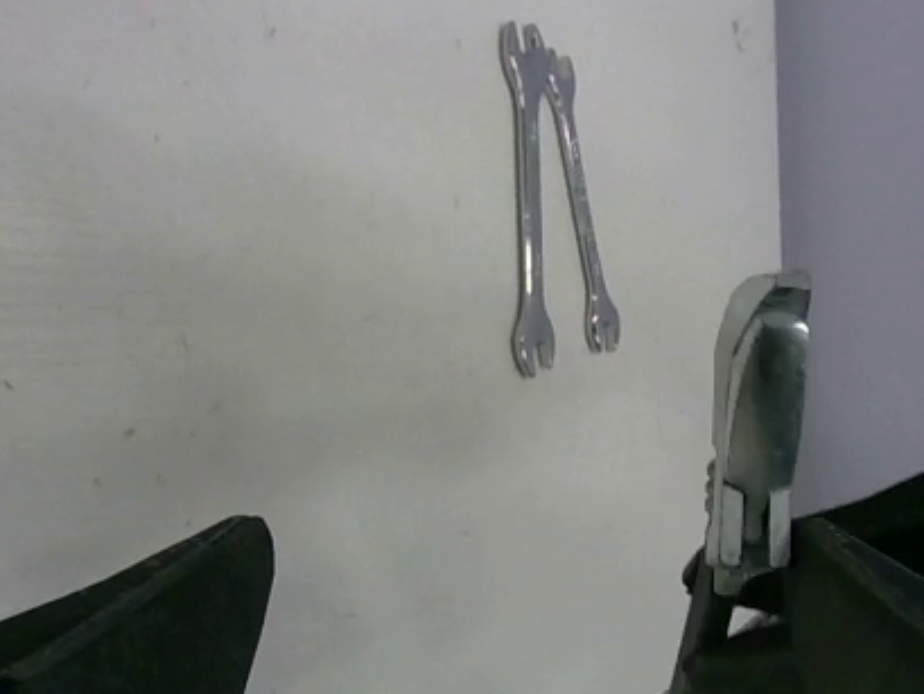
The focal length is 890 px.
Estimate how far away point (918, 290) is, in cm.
73.5
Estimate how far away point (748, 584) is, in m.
0.18
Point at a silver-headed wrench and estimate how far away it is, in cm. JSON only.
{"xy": [529, 64], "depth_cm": 39.6}
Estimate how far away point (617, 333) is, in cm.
47.0
